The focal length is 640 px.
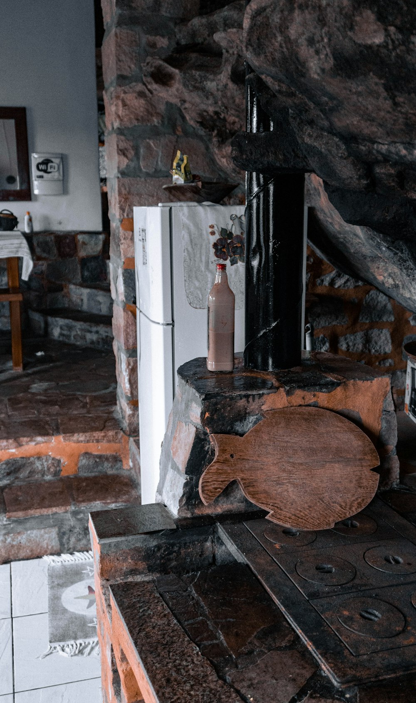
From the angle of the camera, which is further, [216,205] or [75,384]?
[75,384]

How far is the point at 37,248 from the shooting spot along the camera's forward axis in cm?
621

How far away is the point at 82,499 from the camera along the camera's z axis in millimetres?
3371

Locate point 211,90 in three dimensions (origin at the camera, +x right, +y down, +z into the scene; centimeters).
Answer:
(2, -129, 318)

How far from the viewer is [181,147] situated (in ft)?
11.1

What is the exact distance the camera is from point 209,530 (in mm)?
1782

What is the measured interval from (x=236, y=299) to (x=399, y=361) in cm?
103

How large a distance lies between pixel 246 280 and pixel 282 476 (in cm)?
62

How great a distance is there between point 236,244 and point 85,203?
3.85 m

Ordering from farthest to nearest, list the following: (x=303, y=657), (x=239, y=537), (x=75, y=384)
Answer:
(x=75, y=384)
(x=239, y=537)
(x=303, y=657)

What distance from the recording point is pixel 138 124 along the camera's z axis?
10.9 ft

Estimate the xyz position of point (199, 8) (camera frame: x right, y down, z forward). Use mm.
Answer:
(-42, -1754, 3297)

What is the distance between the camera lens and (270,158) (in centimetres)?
173

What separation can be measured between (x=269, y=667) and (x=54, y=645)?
1583 mm

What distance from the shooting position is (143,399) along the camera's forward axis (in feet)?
10.7

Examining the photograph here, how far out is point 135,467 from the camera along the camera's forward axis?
11.7 ft

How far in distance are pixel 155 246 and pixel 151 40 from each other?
46.7 inches

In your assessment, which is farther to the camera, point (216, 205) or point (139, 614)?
point (216, 205)

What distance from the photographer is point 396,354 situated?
133 inches

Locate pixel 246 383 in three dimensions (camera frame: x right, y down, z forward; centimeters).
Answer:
(11, 9, 189)

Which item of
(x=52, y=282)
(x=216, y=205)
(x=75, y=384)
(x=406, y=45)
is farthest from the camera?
(x=52, y=282)

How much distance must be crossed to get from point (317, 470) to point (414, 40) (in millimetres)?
1192

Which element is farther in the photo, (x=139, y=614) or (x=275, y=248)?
(x=275, y=248)
